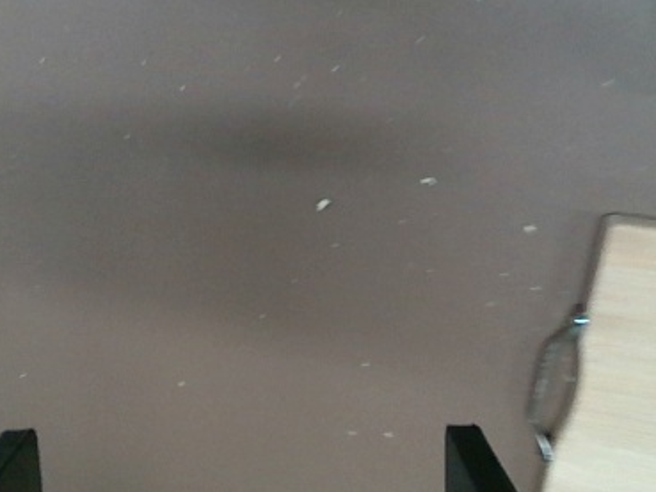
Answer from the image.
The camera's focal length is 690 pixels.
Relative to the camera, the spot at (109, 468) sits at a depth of 23 inches.
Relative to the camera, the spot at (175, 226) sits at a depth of 18 inches.
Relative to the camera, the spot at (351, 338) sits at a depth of 18 inches.
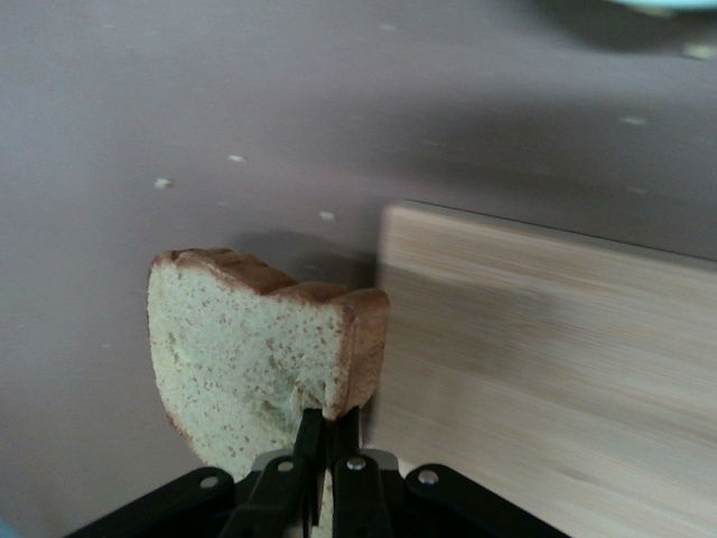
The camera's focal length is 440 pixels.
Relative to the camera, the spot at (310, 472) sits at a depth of 5 inches.
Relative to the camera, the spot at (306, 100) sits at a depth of 8 inches.
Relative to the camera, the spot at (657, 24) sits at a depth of 6 inches.
